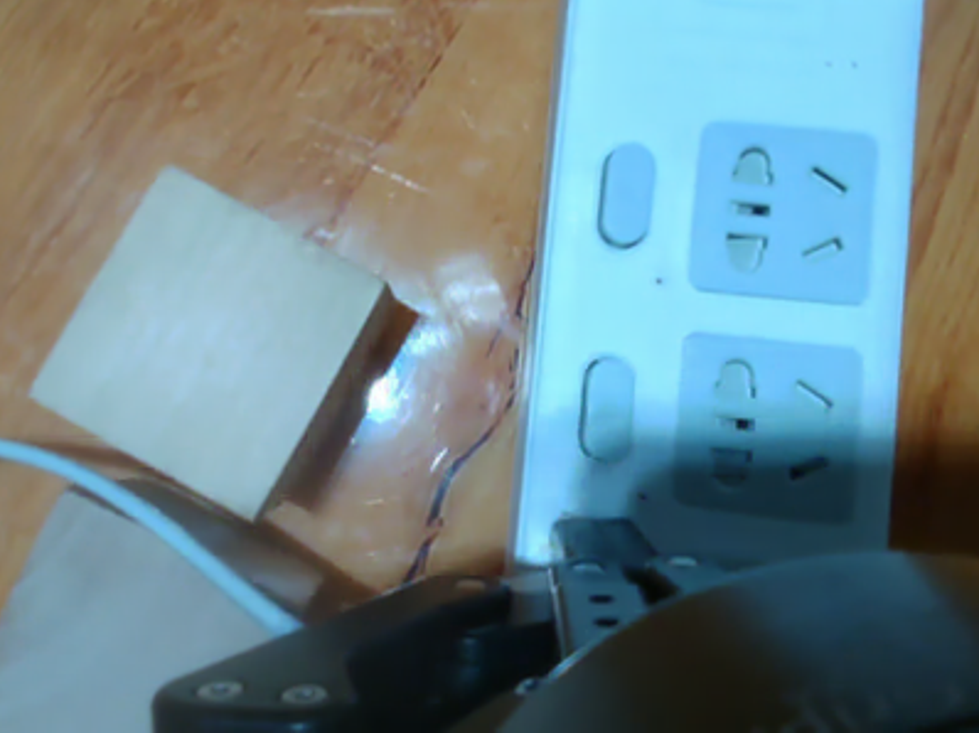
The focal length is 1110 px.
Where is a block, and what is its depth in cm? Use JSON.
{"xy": [207, 362], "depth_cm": 20.3}
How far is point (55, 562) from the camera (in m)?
0.198
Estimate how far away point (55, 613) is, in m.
0.197
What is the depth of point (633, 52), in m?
0.207
